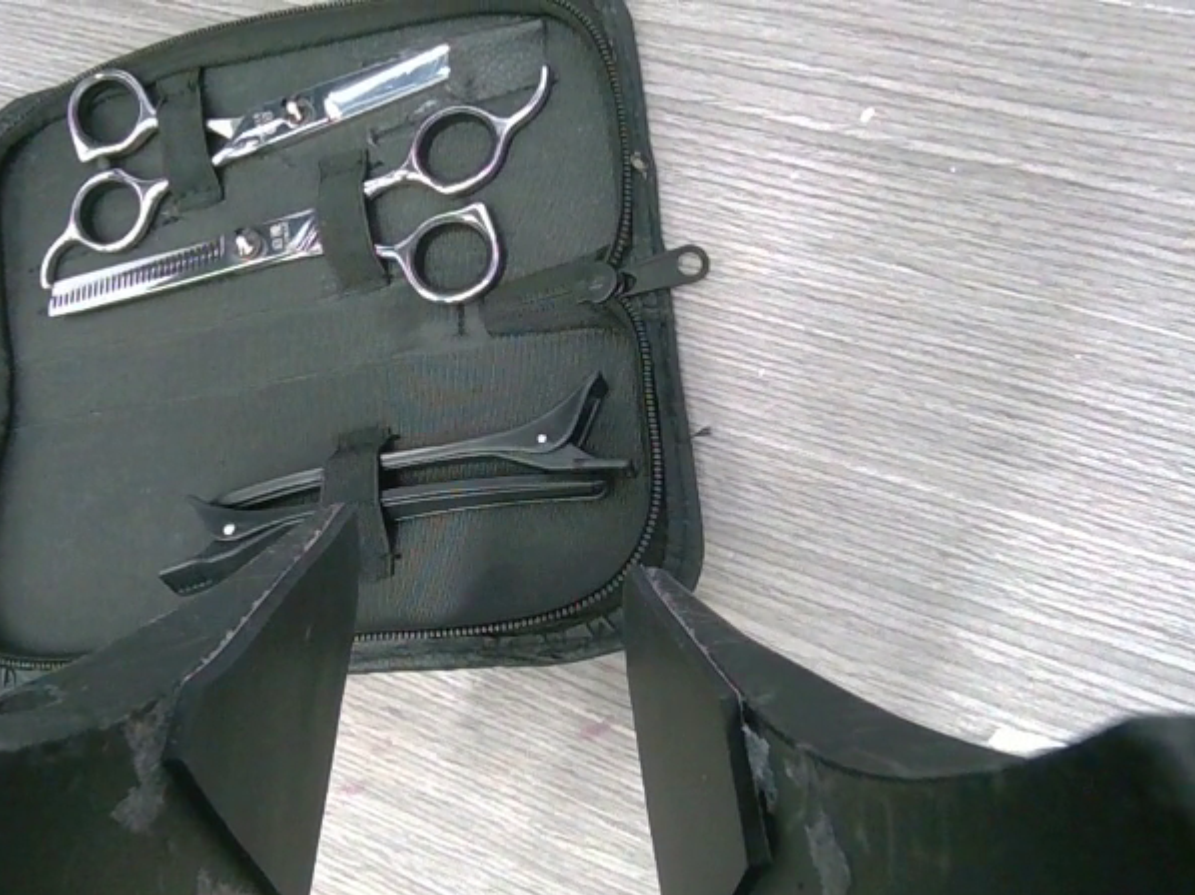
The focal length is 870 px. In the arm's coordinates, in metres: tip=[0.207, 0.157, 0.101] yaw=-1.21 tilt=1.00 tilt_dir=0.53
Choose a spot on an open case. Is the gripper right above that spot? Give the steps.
Open case: at (143, 441)
Where the gripper would land: (551, 578)
Error right in the picture ≈ -0.127 m
Error up in the picture ≈ 0.040 m
Picture right, in the arm's axes = (cos(yaw), sin(yaw)) = (cos(-1.21), sin(-1.21)) = (0.353, -0.936)
Picture up, in the arm's axes = (-sin(yaw), cos(yaw)) = (0.936, 0.353)
Move = error right · picture right + error up · picture up = -0.127 · (0.353, -0.936) + 0.040 · (0.936, 0.353) = (-0.007, 0.133) m
New position = tip + move = (0.207, 0.157) + (-0.007, 0.133) = (0.200, 0.290) m
Distance to move = √((-0.007)² + 0.133²) = 0.133 m
Lined up (within 0.02 m)? 0.133 ≥ 0.02, so no
